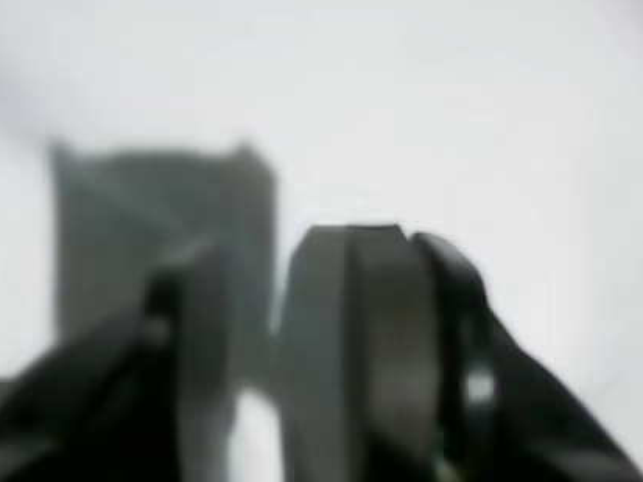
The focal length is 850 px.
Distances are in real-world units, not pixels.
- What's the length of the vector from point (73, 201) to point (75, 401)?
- 73 mm
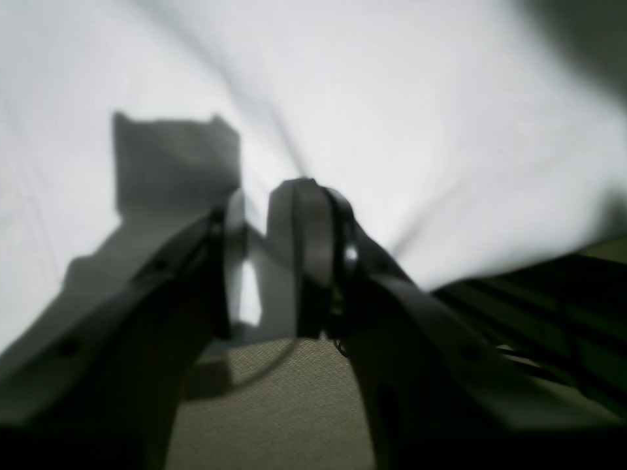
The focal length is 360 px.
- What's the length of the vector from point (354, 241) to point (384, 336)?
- 24 mm
